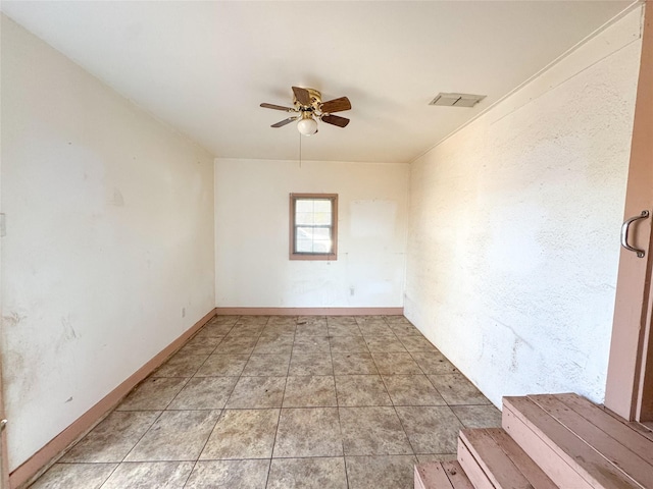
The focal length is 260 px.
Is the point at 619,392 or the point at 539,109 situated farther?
the point at 539,109

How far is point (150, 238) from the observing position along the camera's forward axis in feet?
8.50

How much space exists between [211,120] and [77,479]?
2916 millimetres

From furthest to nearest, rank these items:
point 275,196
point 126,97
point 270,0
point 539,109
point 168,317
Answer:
point 275,196, point 168,317, point 126,97, point 539,109, point 270,0

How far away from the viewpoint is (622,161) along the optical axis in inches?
49.8

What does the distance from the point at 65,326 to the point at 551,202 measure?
3.26 metres

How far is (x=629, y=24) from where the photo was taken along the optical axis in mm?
1260

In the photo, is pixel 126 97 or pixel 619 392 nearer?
pixel 619 392

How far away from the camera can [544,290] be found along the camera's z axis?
1.69m

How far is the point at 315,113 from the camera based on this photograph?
6.89ft

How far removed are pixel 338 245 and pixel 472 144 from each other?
7.99 ft

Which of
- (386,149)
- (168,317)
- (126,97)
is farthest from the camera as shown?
(386,149)

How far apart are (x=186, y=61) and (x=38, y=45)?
30.6 inches

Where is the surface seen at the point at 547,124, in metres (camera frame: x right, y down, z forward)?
(1.45, -0.79, 1.69)

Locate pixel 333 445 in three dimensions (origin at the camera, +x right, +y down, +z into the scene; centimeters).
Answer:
(5, 138, 177)

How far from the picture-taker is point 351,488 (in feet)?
4.84

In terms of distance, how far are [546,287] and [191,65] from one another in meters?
2.76

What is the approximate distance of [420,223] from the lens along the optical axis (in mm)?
3838

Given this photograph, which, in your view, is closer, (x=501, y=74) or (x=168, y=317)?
(x=501, y=74)

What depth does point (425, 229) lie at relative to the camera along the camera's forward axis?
365 centimetres

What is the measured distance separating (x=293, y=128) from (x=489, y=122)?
1920 mm

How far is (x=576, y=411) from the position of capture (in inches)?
50.6

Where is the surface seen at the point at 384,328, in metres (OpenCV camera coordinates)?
(0.87, 1.28, 3.92)
